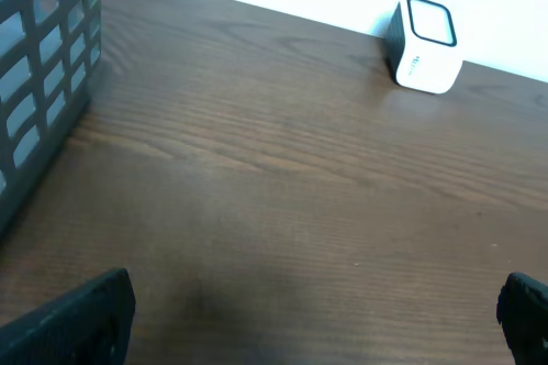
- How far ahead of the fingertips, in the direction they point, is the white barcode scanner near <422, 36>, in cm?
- 42.1 cm or so.
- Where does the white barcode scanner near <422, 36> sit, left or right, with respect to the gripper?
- Right, no doubt.
